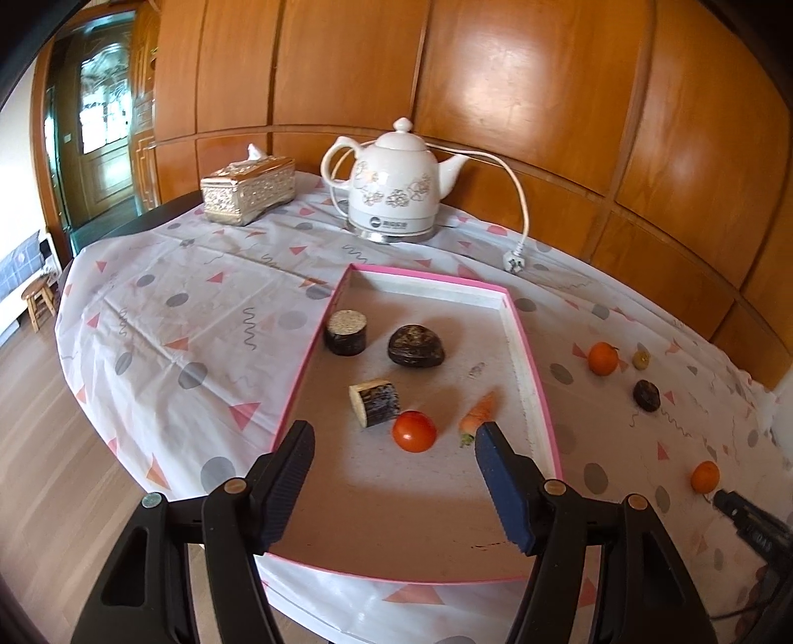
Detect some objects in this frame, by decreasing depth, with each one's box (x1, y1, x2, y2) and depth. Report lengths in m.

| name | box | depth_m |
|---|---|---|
| white power plug | [503, 248, 526, 275] | 0.432 |
| gold tissue box | [201, 157, 295, 226] | 0.429 |
| white electric kettle | [321, 117, 469, 243] | 0.398 |
| small yellow fruit | [632, 350, 650, 371] | 0.316 |
| dark purple round fruit | [633, 379, 661, 412] | 0.266 |
| black cylindrical yam piece | [324, 310, 367, 356] | 0.254 |
| black cylindrical yam piece | [387, 324, 445, 368] | 0.254 |
| orange carrot | [459, 392, 495, 447] | 0.217 |
| black cylindrical yam piece | [349, 379, 400, 428] | 0.201 |
| red tomato | [392, 411, 437, 453] | 0.195 |
| pink-rimmed white tray | [272, 265, 562, 584] | 0.174 |

